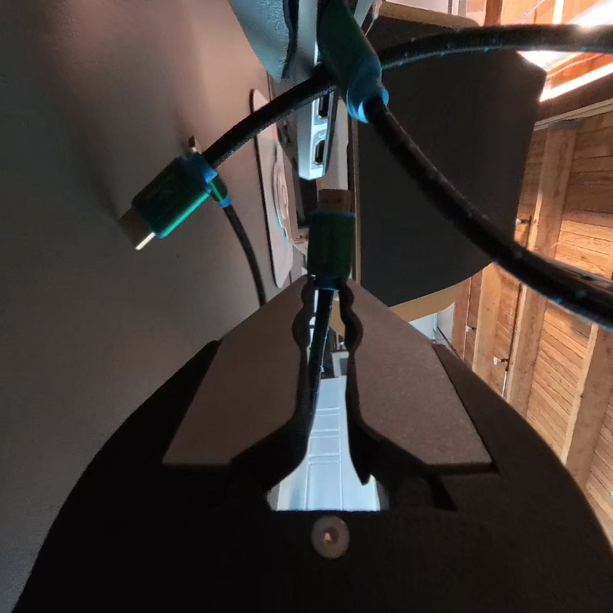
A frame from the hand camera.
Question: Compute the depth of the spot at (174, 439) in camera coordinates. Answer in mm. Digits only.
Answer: 70

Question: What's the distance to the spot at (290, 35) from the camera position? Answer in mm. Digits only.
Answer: 113

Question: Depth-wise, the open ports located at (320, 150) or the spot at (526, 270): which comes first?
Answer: spot at (526, 270)

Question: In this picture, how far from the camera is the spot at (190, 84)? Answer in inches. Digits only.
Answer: 8.2

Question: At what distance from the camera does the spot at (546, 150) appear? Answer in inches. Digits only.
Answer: 138.6

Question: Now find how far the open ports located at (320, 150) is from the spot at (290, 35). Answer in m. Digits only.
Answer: 0.050

